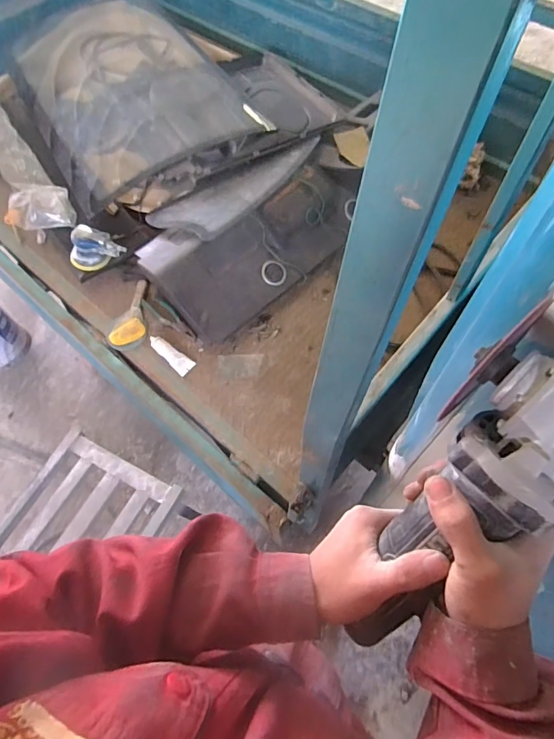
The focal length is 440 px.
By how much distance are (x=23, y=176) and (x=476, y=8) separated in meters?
1.784

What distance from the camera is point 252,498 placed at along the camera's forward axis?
1.101m

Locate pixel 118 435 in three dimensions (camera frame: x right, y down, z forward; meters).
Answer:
(-0.700, 0.293, 1.961)

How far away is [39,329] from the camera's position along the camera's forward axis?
2237 mm

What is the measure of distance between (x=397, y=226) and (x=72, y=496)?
116.6 centimetres

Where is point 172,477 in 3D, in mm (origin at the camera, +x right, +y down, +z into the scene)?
(-432, 447, 1842)

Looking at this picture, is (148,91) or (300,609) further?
(148,91)

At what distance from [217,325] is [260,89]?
99.5cm

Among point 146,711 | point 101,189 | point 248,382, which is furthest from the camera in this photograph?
point 101,189

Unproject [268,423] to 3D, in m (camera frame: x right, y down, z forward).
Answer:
(-0.022, 0.142, 1.164)

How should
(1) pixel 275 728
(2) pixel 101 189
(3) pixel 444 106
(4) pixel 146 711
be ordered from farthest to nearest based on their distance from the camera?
(2) pixel 101 189, (1) pixel 275 728, (4) pixel 146 711, (3) pixel 444 106

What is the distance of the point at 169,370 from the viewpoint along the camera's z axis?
124.8 cm

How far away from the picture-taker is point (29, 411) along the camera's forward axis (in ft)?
6.790

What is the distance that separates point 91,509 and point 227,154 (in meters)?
1.128

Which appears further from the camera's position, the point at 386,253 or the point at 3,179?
the point at 3,179

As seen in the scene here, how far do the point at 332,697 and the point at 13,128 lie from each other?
6.443ft

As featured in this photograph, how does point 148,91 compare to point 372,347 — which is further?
point 148,91

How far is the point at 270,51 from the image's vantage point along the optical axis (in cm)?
188.4

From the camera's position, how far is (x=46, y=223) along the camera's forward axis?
4.608ft

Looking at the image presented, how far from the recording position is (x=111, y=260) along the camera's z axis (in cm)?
137.1

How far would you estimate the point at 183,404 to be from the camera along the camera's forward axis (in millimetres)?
1203

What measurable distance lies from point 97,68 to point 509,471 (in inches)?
93.90

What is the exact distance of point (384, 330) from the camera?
34.7 centimetres
